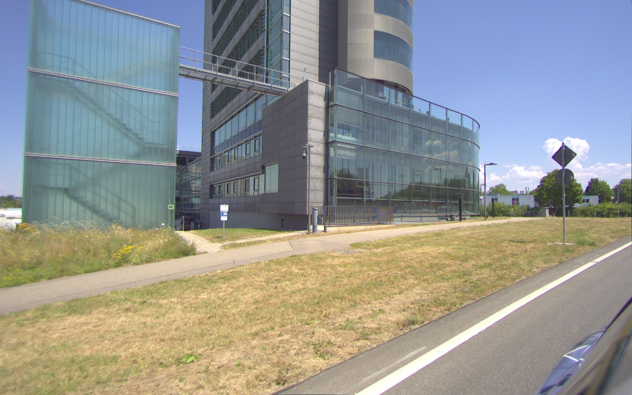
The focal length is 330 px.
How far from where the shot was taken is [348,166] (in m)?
21.3

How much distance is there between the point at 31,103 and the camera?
1366 centimetres

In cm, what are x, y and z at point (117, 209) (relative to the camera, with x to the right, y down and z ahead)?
(-899, 71, 1510)

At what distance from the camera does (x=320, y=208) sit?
18717mm

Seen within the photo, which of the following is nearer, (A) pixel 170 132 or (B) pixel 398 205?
(A) pixel 170 132

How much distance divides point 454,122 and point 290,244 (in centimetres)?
2193

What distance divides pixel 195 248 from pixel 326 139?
10.6 metres

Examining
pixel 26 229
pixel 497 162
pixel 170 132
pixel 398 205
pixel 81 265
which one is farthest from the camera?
pixel 497 162

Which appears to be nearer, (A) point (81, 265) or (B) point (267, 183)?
(A) point (81, 265)

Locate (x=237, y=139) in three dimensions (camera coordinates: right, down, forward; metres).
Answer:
(-7.99, -5.59, 35.13)

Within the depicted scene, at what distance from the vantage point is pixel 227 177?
3686 centimetres

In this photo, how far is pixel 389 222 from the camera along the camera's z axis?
2071 centimetres

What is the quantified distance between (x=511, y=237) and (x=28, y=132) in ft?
65.7

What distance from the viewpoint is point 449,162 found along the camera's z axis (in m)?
27.4

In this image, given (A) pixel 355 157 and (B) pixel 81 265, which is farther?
(A) pixel 355 157

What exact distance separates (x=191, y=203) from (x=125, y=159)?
4344cm

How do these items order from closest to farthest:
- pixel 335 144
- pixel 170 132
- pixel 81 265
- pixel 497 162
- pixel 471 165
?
pixel 81 265
pixel 170 132
pixel 335 144
pixel 497 162
pixel 471 165

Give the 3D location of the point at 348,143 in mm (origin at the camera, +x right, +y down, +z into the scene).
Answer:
(2317, -3044, 20471)

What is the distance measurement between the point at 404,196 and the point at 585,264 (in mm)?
17103

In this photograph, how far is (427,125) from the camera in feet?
84.9

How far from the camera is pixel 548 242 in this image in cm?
1128

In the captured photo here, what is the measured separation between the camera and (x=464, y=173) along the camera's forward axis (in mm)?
28695

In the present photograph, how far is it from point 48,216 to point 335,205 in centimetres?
1289
